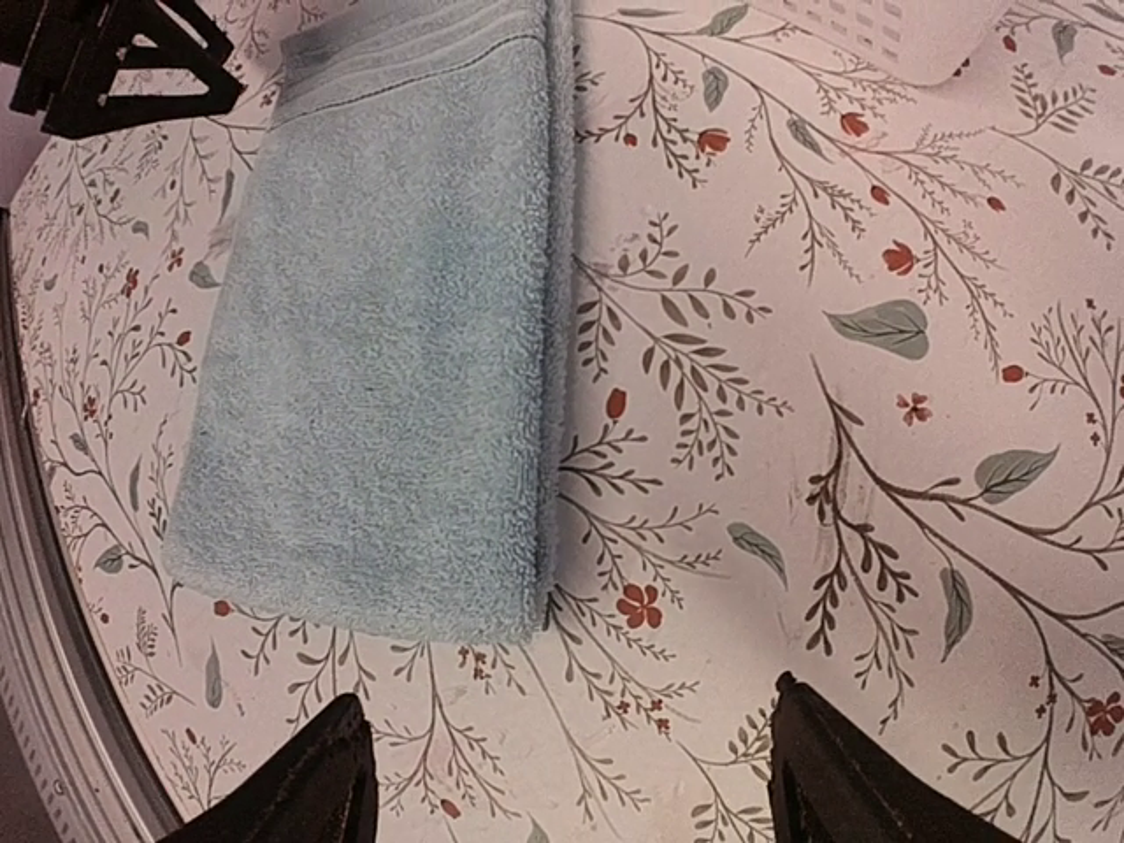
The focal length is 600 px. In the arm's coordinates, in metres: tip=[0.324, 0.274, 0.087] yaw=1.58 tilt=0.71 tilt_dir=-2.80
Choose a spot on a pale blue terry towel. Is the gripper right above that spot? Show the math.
Pale blue terry towel: pixel (369, 482)
Where the gripper would land: (645, 648)
Offset right in the picture ≈ -0.086 m
Offset up in the picture ≈ 0.054 m
Picture right, in the arm's axes = (cos(yaw), sin(yaw)) = (cos(1.58), sin(1.58)) = (-0.009, 1.000)
Picture up, in the arm's axes = (-sin(yaw), cos(yaw)) = (-1.000, -0.009)
Move = offset right × picture right + offset up × picture up = -0.086 × (-0.009, 1.000) + 0.054 × (-1.000, -0.009) = (-0.053, -0.086) m
Goal = tip + move = (0.324, 0.274) + (-0.053, -0.086) = (0.271, 0.188) m
Length of the move = √((-0.053)² + (-0.086)²) = 0.101 m
Lined up (within 0.02 m)? 0.101 ≥ 0.02, so no
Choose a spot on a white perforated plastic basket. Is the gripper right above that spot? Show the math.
White perforated plastic basket: pixel (919, 39)
Where the gripper would land: (645, 648)
Offset right in the picture ≈ 0.123 m
Offset up in the picture ≈ 0.201 m
Picture right, in the arm's axes = (cos(yaw), sin(yaw)) = (cos(1.58), sin(1.58)) = (-0.009, 1.000)
Picture up, in the arm's axes = (-sin(yaw), cos(yaw)) = (-1.000, -0.009)
Move = offset right × picture right + offset up × picture up = 0.123 × (-0.009, 1.000) + 0.201 × (-1.000, -0.009) = (-0.202, 0.121) m
Goal = tip + move = (0.324, 0.274) + (-0.202, 0.121) = (0.122, 0.395) m
Length of the move = √((-0.202)² + 0.121²) = 0.235 m
Lined up (within 0.02 m)? 0.235 ≥ 0.02, so no
